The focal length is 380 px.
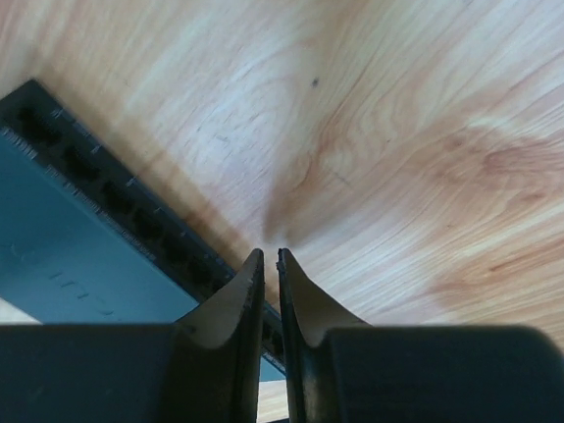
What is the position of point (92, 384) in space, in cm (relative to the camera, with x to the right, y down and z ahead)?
(-1.5, 1.4, 3.0)

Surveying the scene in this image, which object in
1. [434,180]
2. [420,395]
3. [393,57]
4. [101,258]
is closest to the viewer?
[420,395]

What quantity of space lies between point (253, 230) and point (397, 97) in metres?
0.07

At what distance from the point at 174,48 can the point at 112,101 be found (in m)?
0.03

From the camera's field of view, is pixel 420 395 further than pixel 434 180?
No

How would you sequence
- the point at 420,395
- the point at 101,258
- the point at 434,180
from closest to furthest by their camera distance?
1. the point at 420,395
2. the point at 434,180
3. the point at 101,258

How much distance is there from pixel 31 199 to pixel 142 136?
42 millimetres

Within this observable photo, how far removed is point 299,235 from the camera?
0.15m

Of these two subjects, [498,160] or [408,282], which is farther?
[408,282]

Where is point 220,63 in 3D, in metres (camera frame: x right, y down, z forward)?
(-0.017, -0.041, 0.105)

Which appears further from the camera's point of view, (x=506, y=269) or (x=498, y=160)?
(x=506, y=269)

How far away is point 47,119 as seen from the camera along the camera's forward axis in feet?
0.39

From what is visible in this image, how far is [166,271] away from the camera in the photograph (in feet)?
0.47

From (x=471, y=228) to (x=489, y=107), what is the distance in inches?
1.78

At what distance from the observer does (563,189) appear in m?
0.11

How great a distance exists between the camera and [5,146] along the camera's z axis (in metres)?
0.11

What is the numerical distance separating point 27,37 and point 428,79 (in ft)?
0.38

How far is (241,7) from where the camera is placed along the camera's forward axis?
0.306ft

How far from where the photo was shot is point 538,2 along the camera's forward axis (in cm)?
8.2

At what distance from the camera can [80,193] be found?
0.12m

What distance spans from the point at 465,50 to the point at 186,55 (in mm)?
72

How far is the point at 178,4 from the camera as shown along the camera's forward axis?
9.5cm

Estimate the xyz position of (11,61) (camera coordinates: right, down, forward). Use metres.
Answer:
(-0.085, -0.047, 0.115)
